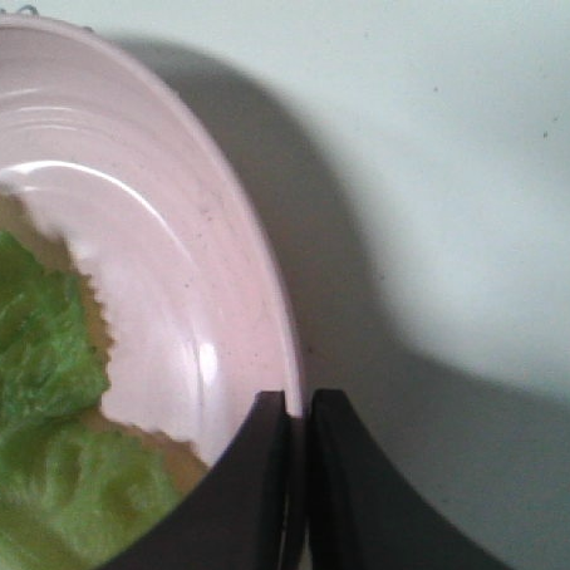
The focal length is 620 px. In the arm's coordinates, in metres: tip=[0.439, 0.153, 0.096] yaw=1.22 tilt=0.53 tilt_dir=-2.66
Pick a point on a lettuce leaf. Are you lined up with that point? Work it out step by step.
Lettuce leaf: at (21, 496)
Going straight down, the gripper lands at: (301, 438)
Gap right in the image ~ -0.075 m
Gap up in the image ~ -0.024 m
Image right, in the arm's axes = (cos(yaw), sin(yaw)) = (cos(1.22), sin(1.22)) = (0.344, 0.939)
Image up, in the arm's axes = (-sin(yaw), cos(yaw)) = (-0.939, 0.344)
Move = gap right * image right + gap up * image up = -0.075 * (0.344, 0.939) + (-0.024) * (-0.939, 0.344) = (-0.003, -0.079) m
New position = tip + move = (0.439, 0.153) + (-0.003, -0.079) = (0.436, 0.074) m
Distance to move = sqrt((-0.003)**2 + (-0.079)**2) = 0.079 m
Lined up (within 0.02 m)? 0.079 >= 0.02, so no
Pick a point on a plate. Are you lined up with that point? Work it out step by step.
Plate: at (24, 107)
Going straight down, the gripper lands at: (301, 438)
Gap right in the image ~ -0.091 m
Gap up in the image ~ 0.075 m
Image right, in the arm's axes = (cos(yaw), sin(yaw)) = (cos(1.22), sin(1.22)) = (0.344, 0.939)
Image up, in the arm's axes = (-sin(yaw), cos(yaw)) = (-0.939, 0.344)
Move = gap right * image right + gap up * image up = -0.091 * (0.344, 0.939) + 0.075 * (-0.939, 0.344) = (-0.102, -0.060) m
New position = tip + move = (0.439, 0.153) + (-0.102, -0.060) = (0.337, 0.093) m
Distance to move = sqrt((-0.102)**2 + (-0.060)**2) = 0.118 m
Lined up (within 0.02 m)? 0.118 >= 0.02, so no
